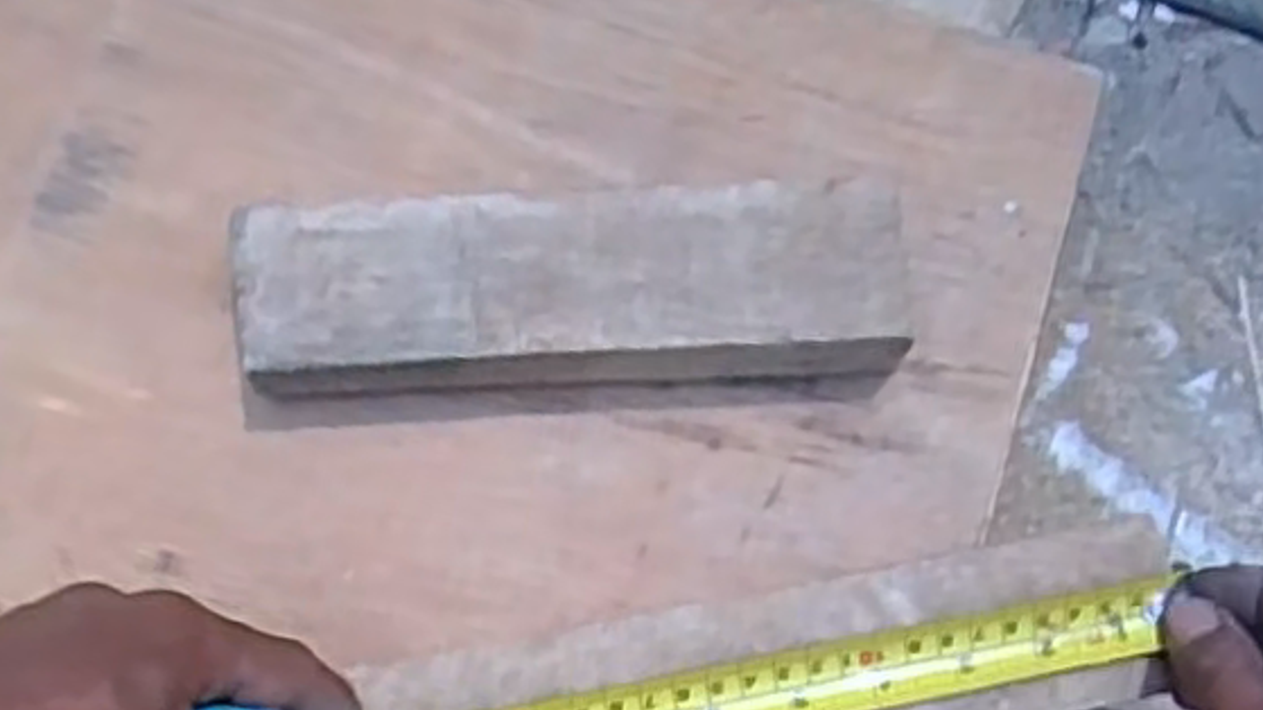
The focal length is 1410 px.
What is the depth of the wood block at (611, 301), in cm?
43.9
